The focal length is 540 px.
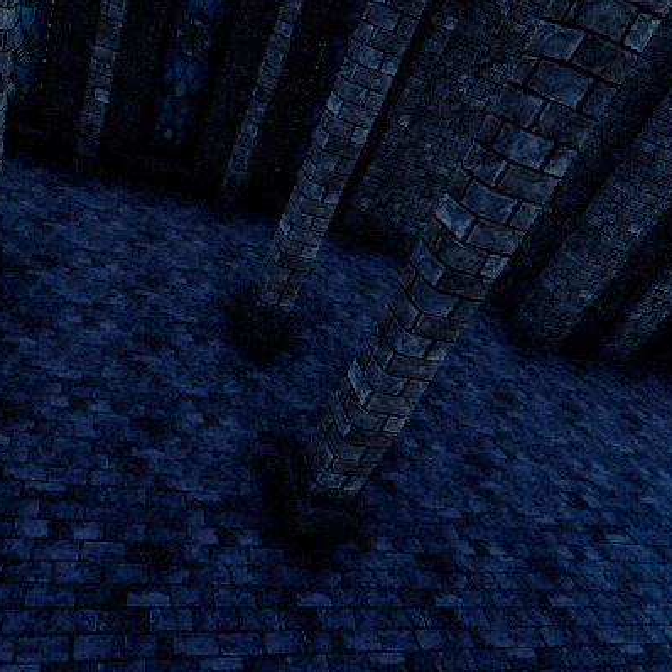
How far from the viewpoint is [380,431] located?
490cm

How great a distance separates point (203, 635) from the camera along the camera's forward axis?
440 cm

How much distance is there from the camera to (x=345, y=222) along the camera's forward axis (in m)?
12.5

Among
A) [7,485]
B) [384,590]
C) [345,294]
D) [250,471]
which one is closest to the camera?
[7,485]

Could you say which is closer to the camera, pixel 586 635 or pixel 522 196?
pixel 522 196

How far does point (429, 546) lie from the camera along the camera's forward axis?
6271mm

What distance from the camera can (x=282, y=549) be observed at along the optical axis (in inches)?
211

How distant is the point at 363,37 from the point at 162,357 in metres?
4.47

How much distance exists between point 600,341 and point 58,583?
38.6ft

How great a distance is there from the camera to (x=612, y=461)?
9490 millimetres

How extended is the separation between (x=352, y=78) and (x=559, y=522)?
20.1 ft

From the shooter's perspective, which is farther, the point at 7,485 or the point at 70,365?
the point at 70,365

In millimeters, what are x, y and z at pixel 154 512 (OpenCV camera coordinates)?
(-1723, 1643, 5021)

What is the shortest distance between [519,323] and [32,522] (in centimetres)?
1024

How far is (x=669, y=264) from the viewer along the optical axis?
11.7 m

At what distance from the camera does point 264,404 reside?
6.91m

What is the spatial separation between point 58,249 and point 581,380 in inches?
397

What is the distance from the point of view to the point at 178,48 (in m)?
9.61

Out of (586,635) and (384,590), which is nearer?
(384,590)

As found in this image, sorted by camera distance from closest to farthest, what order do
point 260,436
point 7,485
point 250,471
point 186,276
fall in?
1. point 7,485
2. point 250,471
3. point 260,436
4. point 186,276

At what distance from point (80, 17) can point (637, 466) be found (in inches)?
476

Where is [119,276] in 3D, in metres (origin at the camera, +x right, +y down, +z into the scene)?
(-3.30, -0.91, 7.76)

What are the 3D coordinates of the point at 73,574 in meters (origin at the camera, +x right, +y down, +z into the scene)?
(-2.13, 1.91, 4.26)
